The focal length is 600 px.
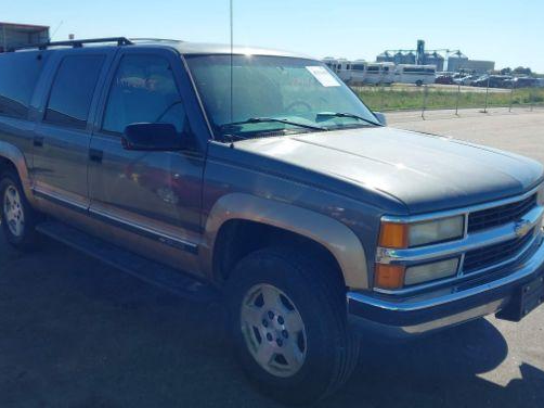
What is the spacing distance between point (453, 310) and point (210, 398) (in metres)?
1.42

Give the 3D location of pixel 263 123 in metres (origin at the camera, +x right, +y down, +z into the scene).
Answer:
(-0.05, -0.52, 3.86)

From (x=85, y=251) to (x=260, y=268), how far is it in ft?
6.29

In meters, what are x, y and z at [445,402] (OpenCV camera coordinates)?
(0.97, 1.11, 3.36)

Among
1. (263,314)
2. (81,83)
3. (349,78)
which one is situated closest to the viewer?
(263,314)

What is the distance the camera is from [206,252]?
11.9 feet

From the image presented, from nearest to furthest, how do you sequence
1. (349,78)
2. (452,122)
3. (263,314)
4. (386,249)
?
(386,249) < (263,314) < (452,122) < (349,78)

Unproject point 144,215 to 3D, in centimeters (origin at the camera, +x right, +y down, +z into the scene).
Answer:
(-85, 8, 406)

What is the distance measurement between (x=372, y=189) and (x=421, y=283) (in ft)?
1.69

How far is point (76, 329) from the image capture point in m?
4.21

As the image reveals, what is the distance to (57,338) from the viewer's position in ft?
13.4

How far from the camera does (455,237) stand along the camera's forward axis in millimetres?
2961

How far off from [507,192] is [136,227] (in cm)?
241

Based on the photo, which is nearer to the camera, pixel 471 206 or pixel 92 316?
pixel 471 206

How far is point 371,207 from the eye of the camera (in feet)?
9.21

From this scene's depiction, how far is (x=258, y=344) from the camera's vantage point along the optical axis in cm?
343

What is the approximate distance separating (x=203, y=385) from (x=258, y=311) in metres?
0.55

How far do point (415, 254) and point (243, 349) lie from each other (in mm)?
1233

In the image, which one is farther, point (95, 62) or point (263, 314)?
point (95, 62)

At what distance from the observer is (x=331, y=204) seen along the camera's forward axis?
292 cm

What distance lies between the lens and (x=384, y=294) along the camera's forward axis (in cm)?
282

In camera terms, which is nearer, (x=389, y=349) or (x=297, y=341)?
(x=297, y=341)

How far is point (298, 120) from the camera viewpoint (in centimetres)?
406
